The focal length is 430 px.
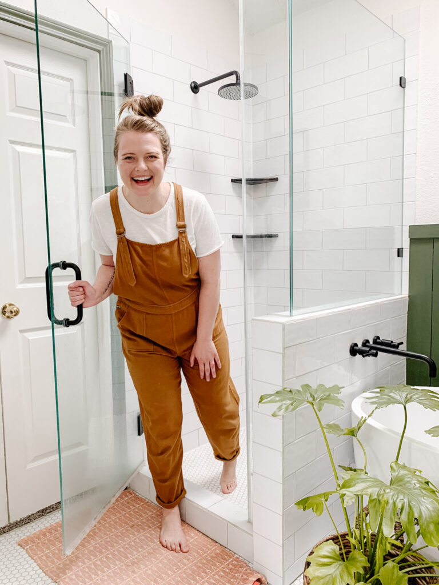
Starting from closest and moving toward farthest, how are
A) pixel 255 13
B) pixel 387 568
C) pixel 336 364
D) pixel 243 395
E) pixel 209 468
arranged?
1. pixel 387 568
2. pixel 255 13
3. pixel 336 364
4. pixel 209 468
5. pixel 243 395

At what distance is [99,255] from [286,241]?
0.70 m

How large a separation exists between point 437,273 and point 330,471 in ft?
3.72

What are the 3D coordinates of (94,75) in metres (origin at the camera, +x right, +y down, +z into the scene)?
(-0.46, -0.81, 1.58)

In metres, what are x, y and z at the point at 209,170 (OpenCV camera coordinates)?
(-0.06, -0.68, 2.39)

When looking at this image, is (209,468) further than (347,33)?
Yes

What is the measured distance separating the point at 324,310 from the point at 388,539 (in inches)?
30.0

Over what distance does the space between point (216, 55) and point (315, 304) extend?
1.70m

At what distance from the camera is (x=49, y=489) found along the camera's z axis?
77.7 inches

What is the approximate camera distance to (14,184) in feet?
5.91

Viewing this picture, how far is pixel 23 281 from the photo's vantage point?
1.86m

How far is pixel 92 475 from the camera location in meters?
1.64

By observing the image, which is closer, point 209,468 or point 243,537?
point 243,537

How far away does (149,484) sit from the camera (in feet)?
6.50

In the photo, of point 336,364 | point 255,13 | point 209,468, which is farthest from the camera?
point 209,468

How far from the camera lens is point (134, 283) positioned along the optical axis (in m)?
1.50

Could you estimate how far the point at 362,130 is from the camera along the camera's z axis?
1862mm

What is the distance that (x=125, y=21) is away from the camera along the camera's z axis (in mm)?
1944

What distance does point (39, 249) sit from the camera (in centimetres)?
189

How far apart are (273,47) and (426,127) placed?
3.87 feet

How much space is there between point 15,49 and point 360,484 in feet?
6.55

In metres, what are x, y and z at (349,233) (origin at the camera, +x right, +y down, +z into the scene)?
(0.55, -0.25, 1.80)

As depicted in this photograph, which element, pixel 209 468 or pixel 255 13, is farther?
pixel 209 468
